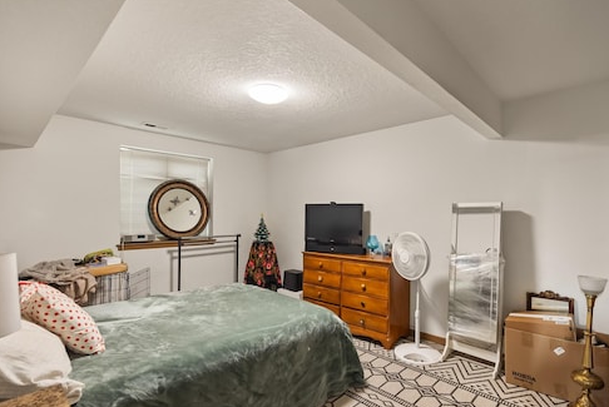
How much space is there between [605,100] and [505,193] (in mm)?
993

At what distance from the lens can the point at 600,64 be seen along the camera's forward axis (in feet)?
7.17

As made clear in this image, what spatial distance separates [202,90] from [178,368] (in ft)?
7.00

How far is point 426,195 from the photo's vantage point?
3463 millimetres

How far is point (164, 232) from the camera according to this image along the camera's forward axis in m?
4.19

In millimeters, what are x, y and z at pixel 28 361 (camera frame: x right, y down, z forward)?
(-1104, 637, 1281)

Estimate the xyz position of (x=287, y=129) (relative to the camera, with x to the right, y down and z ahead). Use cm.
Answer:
(-20, -90, 395)

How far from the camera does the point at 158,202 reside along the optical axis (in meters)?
4.24

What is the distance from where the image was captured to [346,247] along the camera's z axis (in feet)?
12.6

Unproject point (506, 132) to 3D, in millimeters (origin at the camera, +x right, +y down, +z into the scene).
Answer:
(1922, -670, 2917)

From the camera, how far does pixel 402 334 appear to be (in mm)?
3450

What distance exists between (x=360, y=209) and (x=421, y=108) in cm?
132

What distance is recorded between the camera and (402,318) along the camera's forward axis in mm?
3423

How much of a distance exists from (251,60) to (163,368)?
192 cm

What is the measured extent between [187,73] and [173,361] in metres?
1.95

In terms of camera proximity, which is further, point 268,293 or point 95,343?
point 268,293

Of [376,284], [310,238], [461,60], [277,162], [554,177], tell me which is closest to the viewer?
[461,60]

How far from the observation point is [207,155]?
4.69 metres

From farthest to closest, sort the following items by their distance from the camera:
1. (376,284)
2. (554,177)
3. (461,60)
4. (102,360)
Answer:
(376,284) > (554,177) > (461,60) > (102,360)

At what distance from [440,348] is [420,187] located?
5.76 ft

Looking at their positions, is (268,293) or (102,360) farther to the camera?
(268,293)

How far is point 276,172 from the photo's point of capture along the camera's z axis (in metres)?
5.27

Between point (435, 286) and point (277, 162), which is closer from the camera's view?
point (435, 286)
